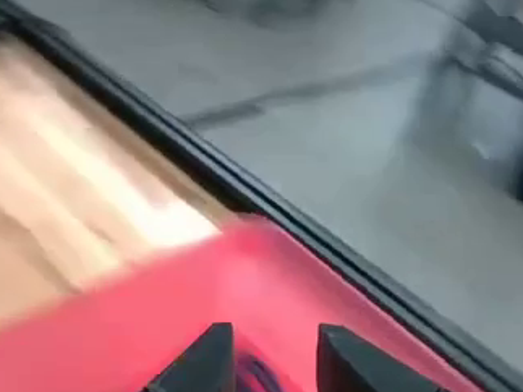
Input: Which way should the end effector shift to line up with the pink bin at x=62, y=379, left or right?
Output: Left.
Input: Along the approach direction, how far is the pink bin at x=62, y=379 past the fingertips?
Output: Around 9.4 centimeters.
